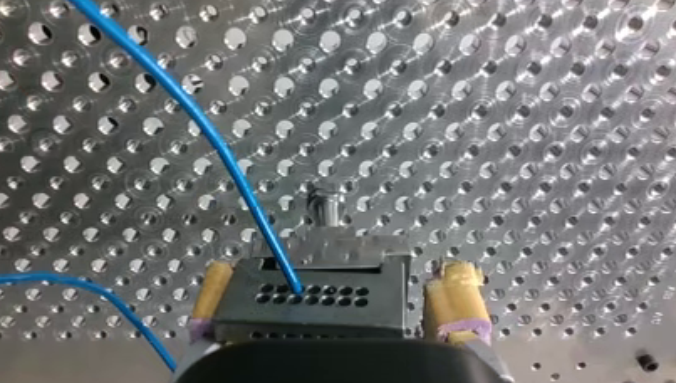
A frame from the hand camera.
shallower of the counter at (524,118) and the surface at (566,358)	counter at (524,118)
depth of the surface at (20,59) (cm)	21.6
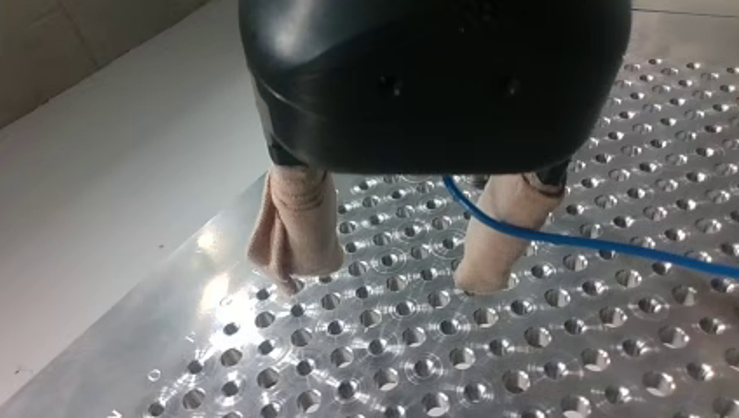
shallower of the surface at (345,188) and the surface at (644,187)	surface at (644,187)
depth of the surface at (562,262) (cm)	21.5
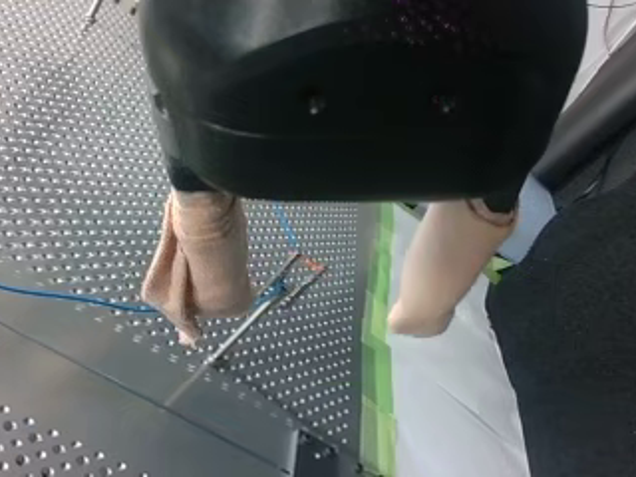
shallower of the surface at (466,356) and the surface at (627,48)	surface at (466,356)
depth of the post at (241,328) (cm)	57.8
